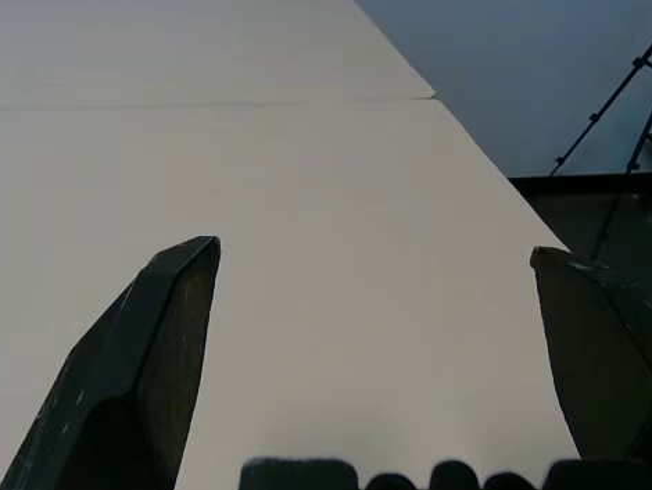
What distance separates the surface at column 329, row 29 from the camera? 60.3 cm
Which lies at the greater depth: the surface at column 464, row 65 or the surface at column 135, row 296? the surface at column 464, row 65
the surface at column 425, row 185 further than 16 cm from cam yep
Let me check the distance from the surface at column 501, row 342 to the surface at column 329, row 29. 46.7 cm
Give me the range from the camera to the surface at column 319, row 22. 62.2 cm
